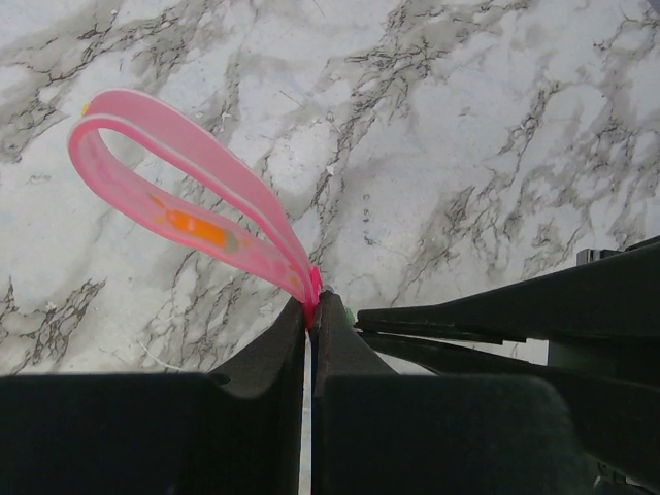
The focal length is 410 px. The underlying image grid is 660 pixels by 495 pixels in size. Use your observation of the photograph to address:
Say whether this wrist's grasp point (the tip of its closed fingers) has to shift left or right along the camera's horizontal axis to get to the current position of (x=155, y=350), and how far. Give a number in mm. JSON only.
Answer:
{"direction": "left", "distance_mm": 122}

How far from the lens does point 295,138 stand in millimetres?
323

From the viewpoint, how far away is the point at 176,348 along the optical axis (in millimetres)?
295

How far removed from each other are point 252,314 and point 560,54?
38.1 cm

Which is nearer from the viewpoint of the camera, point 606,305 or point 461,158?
point 606,305

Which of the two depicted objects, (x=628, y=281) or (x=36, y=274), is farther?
(x=36, y=274)

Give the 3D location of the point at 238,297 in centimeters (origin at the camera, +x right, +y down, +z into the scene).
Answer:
(-7.2, 3.4, 30.7)

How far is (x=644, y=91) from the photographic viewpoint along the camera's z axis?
1.358 ft

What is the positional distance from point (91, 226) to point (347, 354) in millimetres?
266

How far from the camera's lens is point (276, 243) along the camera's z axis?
12.1 cm

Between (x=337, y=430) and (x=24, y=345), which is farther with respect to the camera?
(x=24, y=345)

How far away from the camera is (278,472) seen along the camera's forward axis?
0.218 feet

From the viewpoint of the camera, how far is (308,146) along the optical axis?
0.326 metres

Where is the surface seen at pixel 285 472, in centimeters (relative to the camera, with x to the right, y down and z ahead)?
(-0.8, 3.8, 7.0)

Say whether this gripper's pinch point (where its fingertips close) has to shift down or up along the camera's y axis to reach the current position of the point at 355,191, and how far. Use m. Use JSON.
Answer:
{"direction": "up", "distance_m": 0.069}

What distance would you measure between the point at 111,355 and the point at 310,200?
0.184m

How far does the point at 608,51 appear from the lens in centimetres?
40.5

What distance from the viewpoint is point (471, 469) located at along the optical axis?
2.9 centimetres

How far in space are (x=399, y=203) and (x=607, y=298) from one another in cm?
25.4

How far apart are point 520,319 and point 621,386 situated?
3.0 cm

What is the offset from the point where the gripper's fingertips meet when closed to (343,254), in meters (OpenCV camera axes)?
(0.015, -0.017, 0.180)

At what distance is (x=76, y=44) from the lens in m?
0.288

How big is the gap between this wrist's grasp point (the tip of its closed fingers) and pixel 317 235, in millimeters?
178

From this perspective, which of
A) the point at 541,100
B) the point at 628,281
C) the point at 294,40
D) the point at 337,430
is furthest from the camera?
the point at 541,100

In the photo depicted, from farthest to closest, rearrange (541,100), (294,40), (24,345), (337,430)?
(541,100) > (294,40) > (24,345) > (337,430)

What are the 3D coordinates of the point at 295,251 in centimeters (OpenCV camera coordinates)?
(-1.2, -0.1, 12.7)

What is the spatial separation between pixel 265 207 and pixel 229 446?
8.3 centimetres
